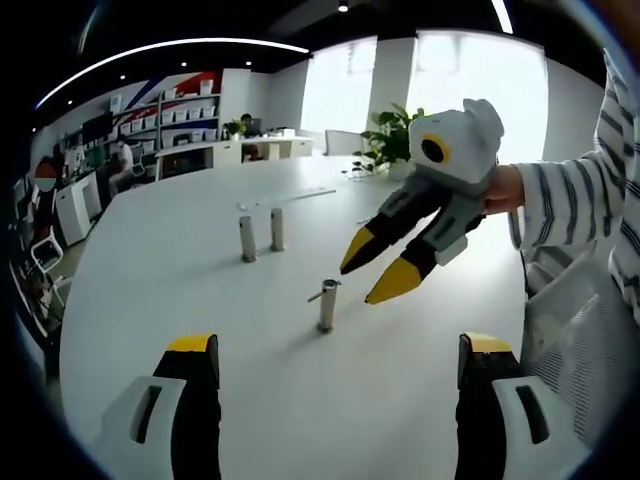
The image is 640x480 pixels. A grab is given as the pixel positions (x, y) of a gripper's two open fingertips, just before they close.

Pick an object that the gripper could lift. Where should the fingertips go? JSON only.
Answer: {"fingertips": [[309, 303], [347, 308]]}

